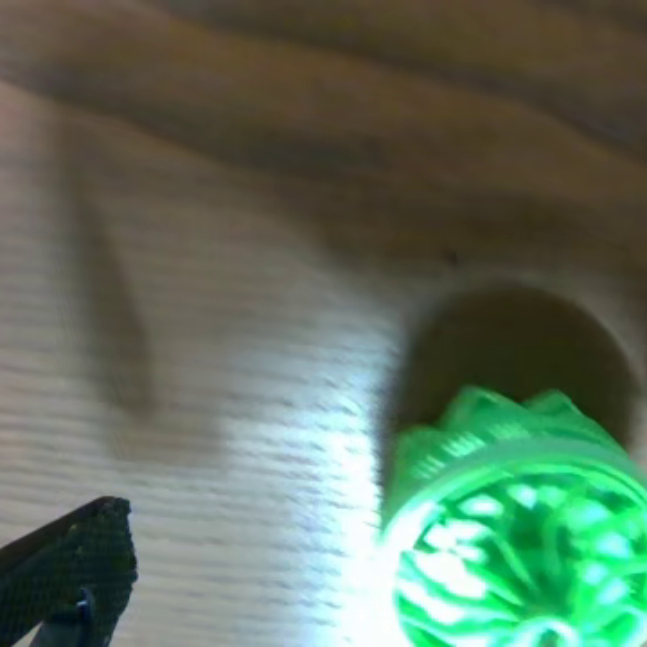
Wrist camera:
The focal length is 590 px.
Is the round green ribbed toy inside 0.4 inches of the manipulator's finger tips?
no
